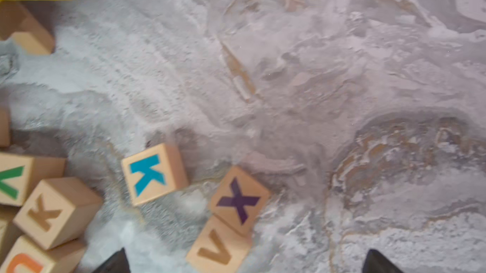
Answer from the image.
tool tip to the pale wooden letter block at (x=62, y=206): 13 centimetres.
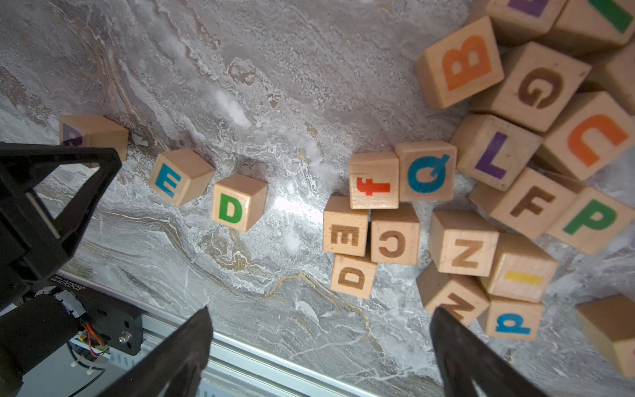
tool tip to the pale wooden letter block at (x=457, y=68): 13 centimetres.
